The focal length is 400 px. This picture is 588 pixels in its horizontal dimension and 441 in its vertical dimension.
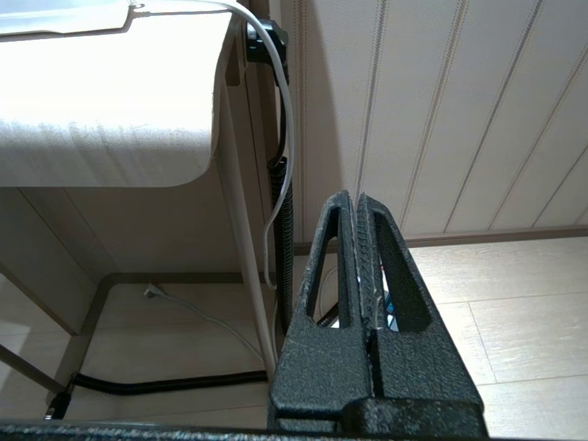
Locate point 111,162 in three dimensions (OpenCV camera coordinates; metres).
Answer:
(-0.114, -0.036, 0.254)

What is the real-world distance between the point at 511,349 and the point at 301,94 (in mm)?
742

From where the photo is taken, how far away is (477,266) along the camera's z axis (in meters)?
1.02

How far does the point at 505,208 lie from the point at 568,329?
12.75 inches

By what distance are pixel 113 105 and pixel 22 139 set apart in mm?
62

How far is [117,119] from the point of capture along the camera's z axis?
0.777 ft

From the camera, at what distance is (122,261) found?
0.98m

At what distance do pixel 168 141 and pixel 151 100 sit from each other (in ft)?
0.08

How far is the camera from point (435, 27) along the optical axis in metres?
0.61

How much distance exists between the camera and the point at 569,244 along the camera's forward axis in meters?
1.03

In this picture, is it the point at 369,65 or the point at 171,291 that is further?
the point at 171,291

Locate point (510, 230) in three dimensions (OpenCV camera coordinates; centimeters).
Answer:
(58.8, 2.8, 103.3)

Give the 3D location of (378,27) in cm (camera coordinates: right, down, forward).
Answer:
(13.3, -30.3, 61.1)

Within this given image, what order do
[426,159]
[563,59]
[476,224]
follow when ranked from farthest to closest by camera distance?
1. [476,224]
2. [426,159]
3. [563,59]

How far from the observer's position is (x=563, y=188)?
2.946ft

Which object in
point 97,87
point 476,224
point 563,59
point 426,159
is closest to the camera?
point 97,87

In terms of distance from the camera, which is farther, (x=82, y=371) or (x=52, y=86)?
(x=82, y=371)

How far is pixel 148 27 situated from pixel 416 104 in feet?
1.89

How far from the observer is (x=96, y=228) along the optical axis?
0.88m

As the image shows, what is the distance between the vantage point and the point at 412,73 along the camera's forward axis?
67.4 centimetres

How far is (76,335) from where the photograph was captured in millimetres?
917

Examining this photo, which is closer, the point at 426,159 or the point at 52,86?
the point at 52,86

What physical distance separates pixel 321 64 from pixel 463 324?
2.241ft
